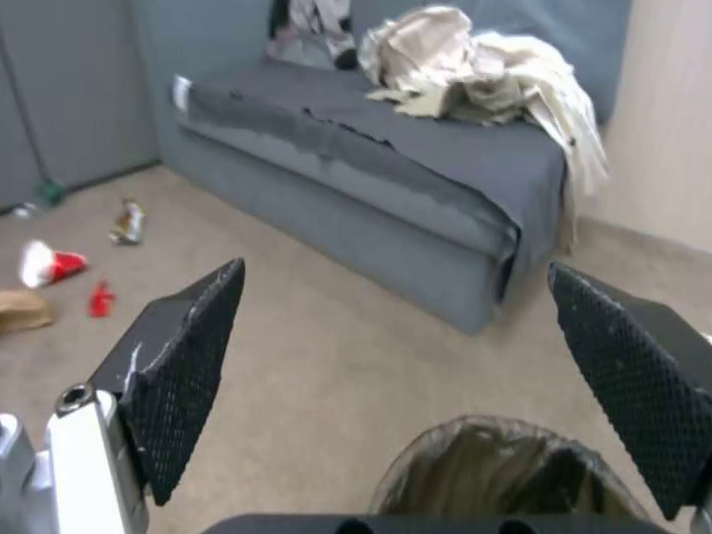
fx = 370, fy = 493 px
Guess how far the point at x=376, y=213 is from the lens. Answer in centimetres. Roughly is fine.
91

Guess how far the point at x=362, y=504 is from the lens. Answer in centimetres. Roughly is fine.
58

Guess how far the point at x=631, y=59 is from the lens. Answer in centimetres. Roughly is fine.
113

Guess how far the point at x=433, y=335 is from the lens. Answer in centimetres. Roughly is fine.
86

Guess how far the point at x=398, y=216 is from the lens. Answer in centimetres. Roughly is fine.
86

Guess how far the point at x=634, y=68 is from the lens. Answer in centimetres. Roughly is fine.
113

